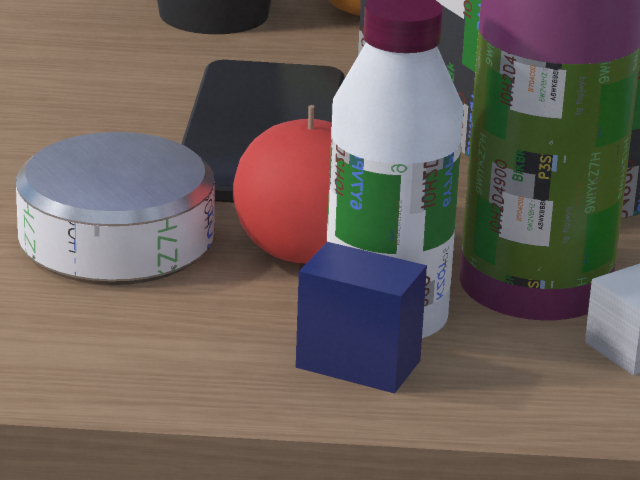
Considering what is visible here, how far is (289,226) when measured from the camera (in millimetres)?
834

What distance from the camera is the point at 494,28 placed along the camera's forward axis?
2.579ft

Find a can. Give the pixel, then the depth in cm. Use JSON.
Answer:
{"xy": [115, 208], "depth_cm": 82.9}

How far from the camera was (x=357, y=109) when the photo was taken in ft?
2.530

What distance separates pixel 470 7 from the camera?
93.5cm

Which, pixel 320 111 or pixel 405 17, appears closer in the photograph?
pixel 405 17

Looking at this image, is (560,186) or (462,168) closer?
(560,186)

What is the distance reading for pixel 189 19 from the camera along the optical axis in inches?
42.83

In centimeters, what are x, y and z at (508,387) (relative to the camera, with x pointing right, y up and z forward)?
(7.4, -5.8, 78.3)

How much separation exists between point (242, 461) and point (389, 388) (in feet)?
0.215

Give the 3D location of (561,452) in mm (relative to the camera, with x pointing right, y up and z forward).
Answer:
(90, -79, 746)

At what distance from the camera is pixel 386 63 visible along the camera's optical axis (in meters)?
0.766

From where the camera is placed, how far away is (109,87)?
1.023 metres

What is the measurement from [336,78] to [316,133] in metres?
0.184

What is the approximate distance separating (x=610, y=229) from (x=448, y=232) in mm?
72

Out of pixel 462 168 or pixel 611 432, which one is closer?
pixel 611 432

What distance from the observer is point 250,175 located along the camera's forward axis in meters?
0.841

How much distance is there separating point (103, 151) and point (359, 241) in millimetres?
144
